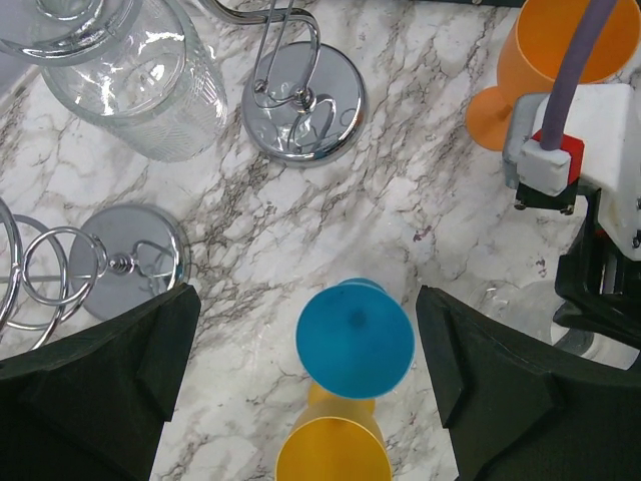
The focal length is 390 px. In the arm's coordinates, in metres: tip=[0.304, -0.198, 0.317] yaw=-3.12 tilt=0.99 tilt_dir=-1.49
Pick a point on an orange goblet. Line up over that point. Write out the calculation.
Orange goblet: pixel (539, 37)
Going straight down, the gripper lands at: (332, 292)
Error right in the image ≈ 0.172 m
Error up in the image ≈ 0.210 m
Image right, in the arm's axes = (cos(yaw), sin(yaw)) = (cos(-3.12), sin(-3.12)) = (-1.000, -0.022)
Image up, in the arm's axes = (-sin(yaw), cos(yaw)) = (0.022, -1.000)
Move = error right × image right + error up × image up = 0.172 × (-1.000, -0.022) + 0.210 × (0.022, -1.000) = (-0.167, -0.214) m
Target = tip + move = (0.304, -0.198) + (-0.167, -0.214) = (0.137, -0.412) m
Distance to move = √((-0.167)² + (-0.214)²) = 0.271 m
Lined up before moving (within 0.02 m)? 0.271 ≥ 0.02, so no
